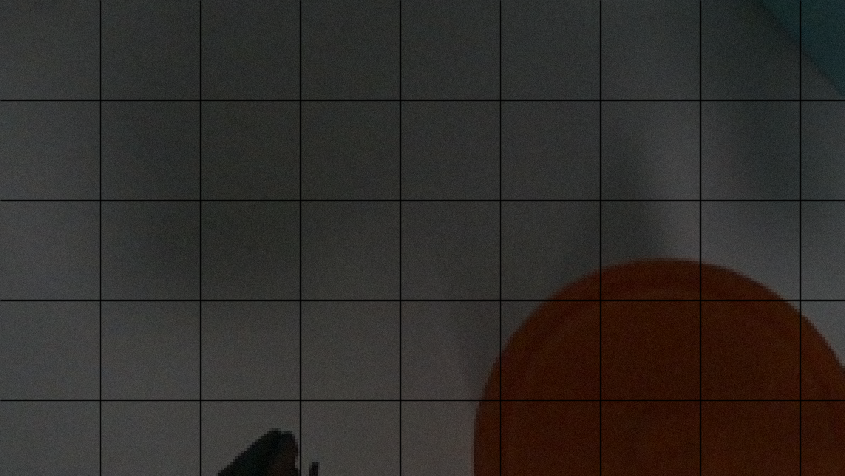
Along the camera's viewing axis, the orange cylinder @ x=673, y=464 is 9 centimetres out.
